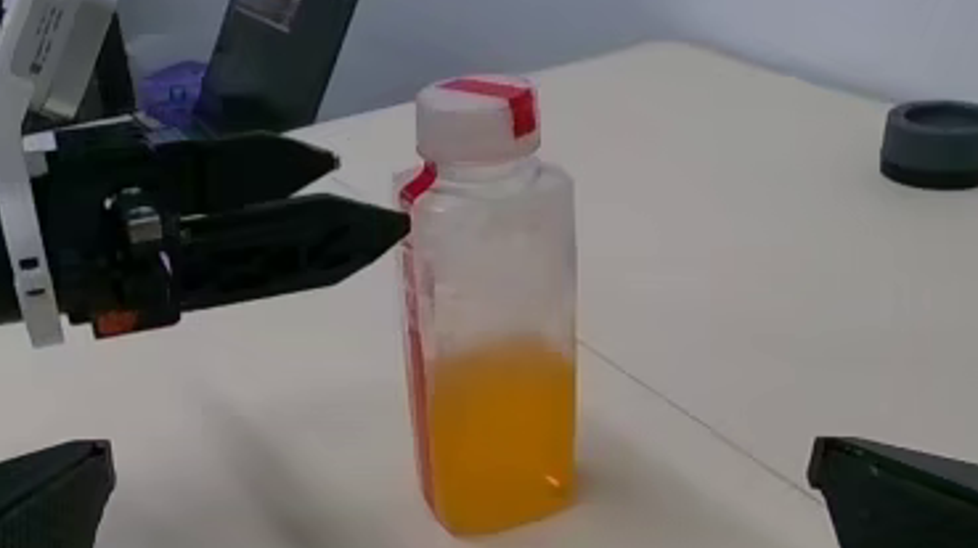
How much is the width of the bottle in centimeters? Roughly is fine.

My estimate is 6 cm.

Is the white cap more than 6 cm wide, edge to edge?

No

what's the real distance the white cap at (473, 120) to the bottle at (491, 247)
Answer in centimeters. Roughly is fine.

About 4 cm, straight-line.

